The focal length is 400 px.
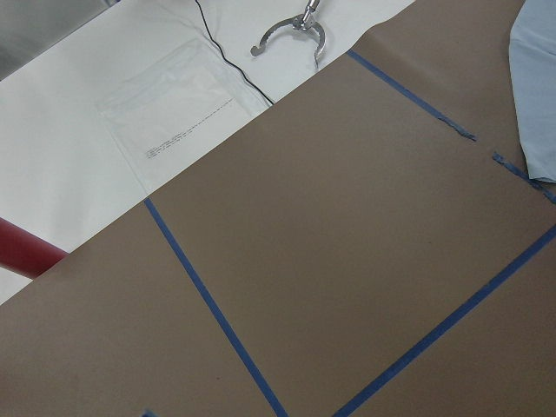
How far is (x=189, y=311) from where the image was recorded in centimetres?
51.8

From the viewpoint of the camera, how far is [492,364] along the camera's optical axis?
41.8 centimetres

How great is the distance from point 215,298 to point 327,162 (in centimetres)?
24.1

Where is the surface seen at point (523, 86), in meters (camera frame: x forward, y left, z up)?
(0.555, -0.338, 0.172)

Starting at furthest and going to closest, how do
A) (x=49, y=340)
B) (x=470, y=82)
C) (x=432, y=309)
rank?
(x=470, y=82)
(x=49, y=340)
(x=432, y=309)

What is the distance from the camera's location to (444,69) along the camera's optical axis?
1.965 ft

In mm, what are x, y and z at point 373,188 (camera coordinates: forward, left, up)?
(538, -126, 30)

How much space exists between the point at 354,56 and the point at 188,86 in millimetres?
374

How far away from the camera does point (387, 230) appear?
0.51 m

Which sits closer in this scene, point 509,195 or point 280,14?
point 509,195

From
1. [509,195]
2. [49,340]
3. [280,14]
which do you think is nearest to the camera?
[509,195]

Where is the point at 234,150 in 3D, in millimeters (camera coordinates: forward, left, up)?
(618, 68, 92)

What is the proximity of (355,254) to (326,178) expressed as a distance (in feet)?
0.39

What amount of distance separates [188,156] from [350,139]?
335 millimetres

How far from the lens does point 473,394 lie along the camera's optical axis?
41.0cm

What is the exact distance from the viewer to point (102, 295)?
556mm

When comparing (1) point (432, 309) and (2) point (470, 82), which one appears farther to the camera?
(2) point (470, 82)

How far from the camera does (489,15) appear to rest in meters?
0.63

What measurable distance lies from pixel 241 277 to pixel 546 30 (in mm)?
565

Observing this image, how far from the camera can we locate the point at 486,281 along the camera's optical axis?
455mm

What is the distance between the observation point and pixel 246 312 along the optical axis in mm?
502

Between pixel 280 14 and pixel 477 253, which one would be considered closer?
pixel 477 253

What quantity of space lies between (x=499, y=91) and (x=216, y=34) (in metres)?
0.61
